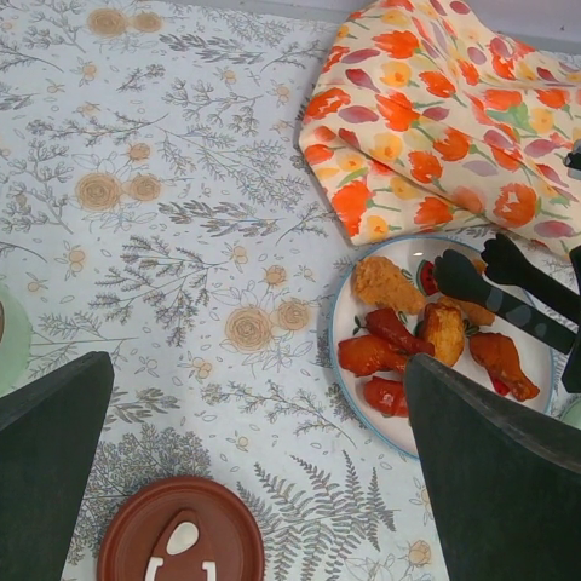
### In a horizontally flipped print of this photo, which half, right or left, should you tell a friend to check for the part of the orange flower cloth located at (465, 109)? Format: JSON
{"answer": "left"}

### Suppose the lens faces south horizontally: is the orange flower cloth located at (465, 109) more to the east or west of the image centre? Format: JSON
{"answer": "west"}

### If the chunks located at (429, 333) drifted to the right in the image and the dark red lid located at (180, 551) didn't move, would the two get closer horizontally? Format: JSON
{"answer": "no"}

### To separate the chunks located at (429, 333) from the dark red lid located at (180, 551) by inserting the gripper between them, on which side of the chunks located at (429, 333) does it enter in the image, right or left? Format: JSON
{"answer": "left"}

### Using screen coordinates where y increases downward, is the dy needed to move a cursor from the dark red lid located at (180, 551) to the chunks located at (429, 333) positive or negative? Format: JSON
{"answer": "negative"}

